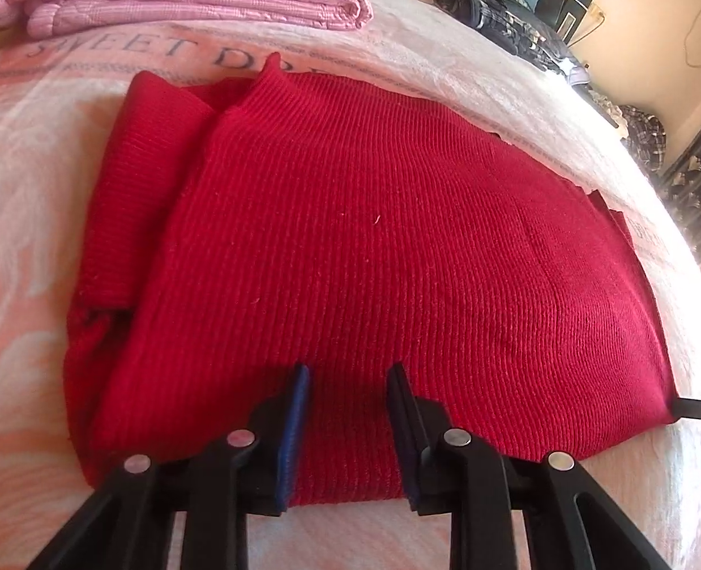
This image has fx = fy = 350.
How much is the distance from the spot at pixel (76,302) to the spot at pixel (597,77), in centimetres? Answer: ~244.5 cm.
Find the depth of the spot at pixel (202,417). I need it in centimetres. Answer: ~9.6 cm.
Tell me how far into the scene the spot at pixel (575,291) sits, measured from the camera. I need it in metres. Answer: ~0.192 m.
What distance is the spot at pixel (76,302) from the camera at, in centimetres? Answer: ~9.8 cm.
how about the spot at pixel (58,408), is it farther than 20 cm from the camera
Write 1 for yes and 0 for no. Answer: 0
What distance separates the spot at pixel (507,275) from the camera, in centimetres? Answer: ~17.4 cm.
